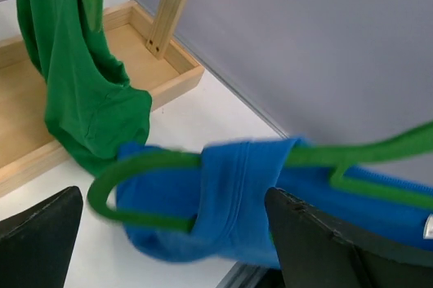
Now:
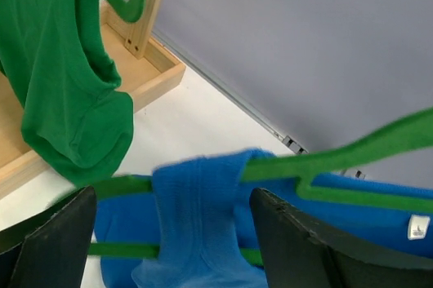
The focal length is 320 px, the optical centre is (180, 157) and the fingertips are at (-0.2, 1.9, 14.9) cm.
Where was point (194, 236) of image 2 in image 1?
[231, 213]
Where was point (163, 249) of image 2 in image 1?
[198, 223]
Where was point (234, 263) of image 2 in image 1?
[260, 242]
